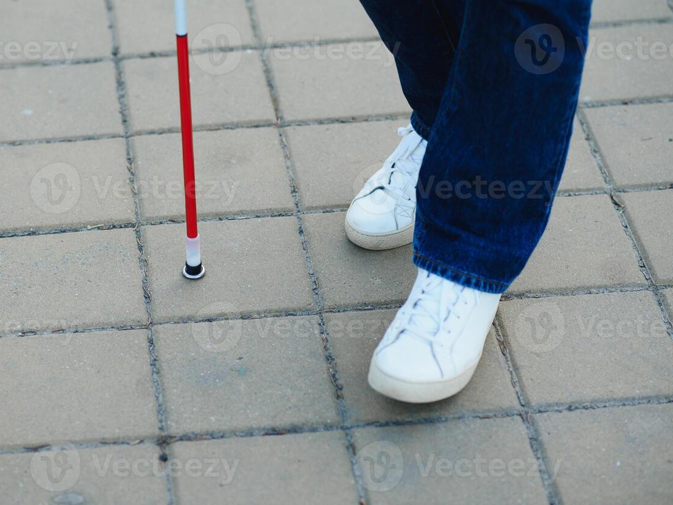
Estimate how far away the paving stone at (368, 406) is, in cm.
179.1
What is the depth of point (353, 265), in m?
1.996
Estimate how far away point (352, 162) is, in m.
2.252
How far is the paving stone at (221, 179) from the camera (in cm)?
220.1
